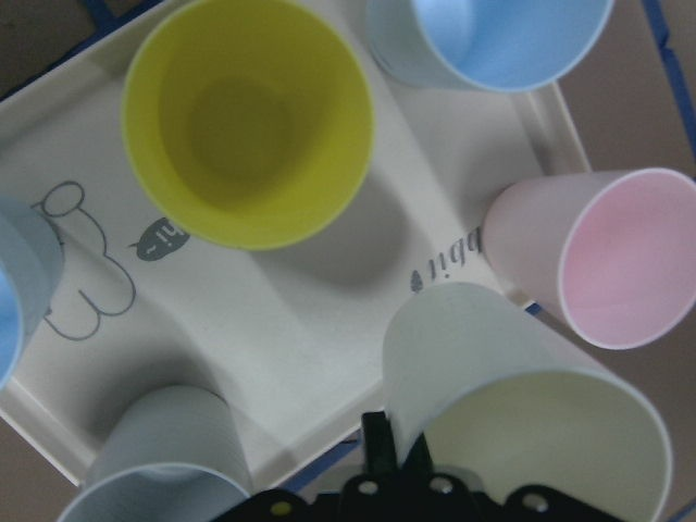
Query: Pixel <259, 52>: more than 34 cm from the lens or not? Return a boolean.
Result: false
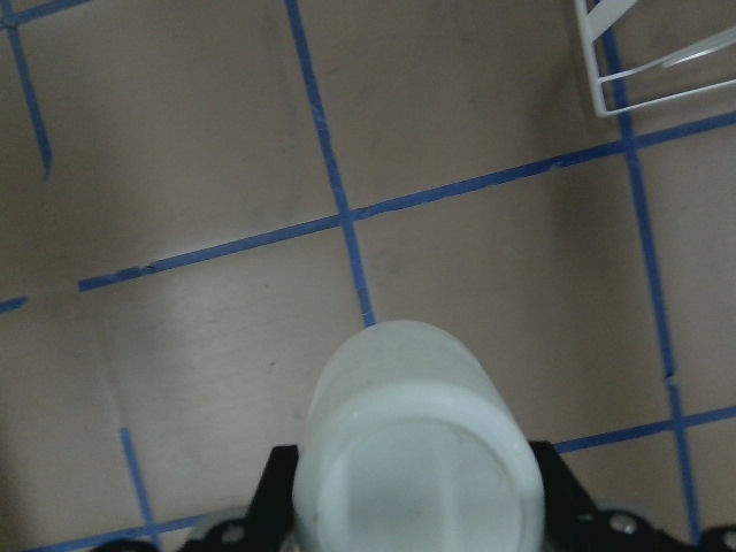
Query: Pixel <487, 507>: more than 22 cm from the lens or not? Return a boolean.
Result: false
